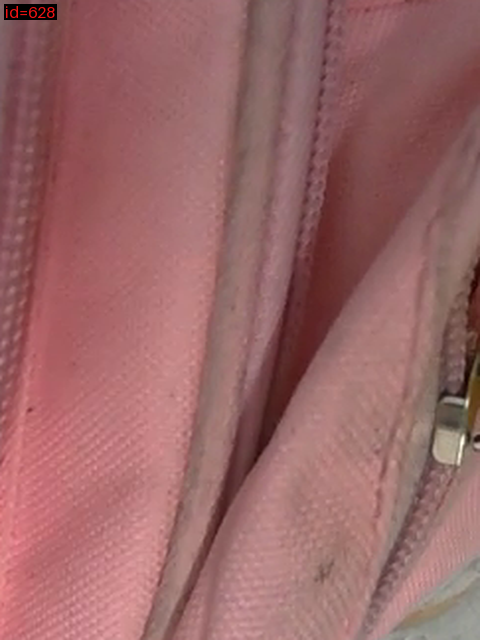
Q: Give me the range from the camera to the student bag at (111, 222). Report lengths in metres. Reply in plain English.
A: It's about 0.077m away.
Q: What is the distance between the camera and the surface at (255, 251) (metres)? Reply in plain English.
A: The depth is 0.077m.
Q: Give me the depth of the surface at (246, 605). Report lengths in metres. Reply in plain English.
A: Somewhere near 0.073m.
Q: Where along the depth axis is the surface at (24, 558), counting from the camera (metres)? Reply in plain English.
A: Depth: 0.079m.
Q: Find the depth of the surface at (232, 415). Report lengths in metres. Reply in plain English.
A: The depth is 0.078m.
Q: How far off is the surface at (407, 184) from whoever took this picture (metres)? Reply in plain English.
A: The depth is 0.083m.
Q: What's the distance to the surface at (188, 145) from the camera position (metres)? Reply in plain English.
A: It's 0.076m away.
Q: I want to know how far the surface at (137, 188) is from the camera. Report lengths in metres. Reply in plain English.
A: Around 0.077m.
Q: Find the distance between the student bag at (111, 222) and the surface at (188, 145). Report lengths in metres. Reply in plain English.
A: Roughly 0.011m.
